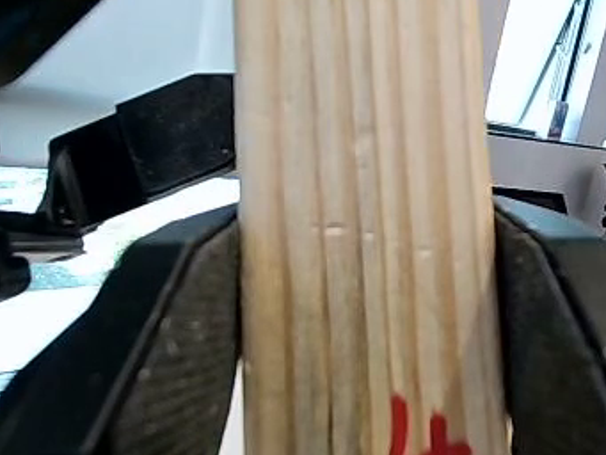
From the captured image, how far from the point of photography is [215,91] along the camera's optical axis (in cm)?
14.4

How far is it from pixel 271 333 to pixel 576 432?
0.04 meters

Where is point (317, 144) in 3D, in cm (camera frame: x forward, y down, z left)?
(8.4, -1.3, -0.2)

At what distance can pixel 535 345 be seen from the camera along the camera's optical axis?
0.07 meters

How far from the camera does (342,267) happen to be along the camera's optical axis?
8.3 centimetres

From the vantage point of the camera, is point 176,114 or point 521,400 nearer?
point 521,400

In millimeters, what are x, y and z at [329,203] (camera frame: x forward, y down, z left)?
(83, -4, -4)

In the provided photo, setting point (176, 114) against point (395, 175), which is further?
point (176, 114)

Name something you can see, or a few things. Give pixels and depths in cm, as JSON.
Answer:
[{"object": "leg", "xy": [352, 75], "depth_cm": 8.2}]

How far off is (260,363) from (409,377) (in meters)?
0.02

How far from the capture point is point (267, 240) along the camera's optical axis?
84 mm

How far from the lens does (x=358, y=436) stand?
0.276 feet

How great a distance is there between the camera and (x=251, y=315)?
0.09 meters

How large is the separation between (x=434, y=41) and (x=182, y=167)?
8.5 centimetres

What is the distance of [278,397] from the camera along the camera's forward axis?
8.5 cm

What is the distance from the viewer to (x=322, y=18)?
0.269 feet
